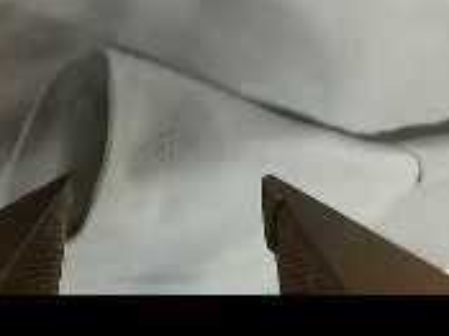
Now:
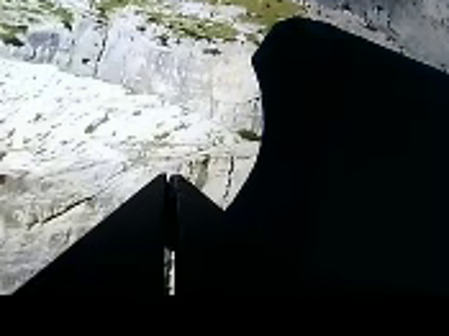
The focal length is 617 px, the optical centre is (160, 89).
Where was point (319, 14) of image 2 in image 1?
out of view
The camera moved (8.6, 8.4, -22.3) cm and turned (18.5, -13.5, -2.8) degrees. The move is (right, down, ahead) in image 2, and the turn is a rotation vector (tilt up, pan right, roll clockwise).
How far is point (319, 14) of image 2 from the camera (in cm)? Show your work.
In image 1: out of view, so can't triangulate
Depth by eye: about 46.6 cm
